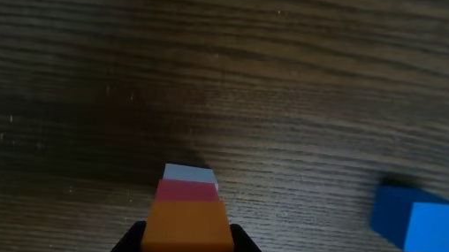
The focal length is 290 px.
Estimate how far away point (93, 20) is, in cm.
14.8
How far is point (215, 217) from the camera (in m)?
0.088
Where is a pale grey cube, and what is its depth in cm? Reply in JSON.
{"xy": [190, 172], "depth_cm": 14.6}
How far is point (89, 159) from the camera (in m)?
0.156
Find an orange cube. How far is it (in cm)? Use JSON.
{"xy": [183, 232], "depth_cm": 8.0}
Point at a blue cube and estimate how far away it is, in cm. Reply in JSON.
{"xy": [419, 225], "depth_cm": 13.6}
